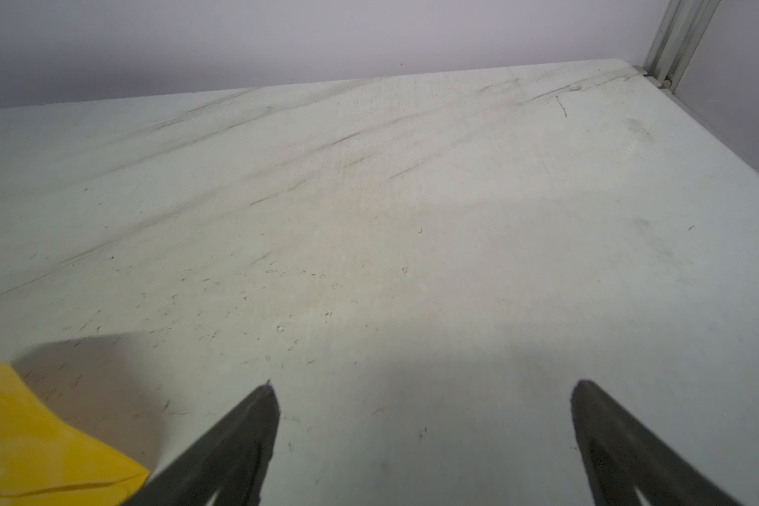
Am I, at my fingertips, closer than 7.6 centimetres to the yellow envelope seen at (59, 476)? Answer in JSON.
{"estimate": false}
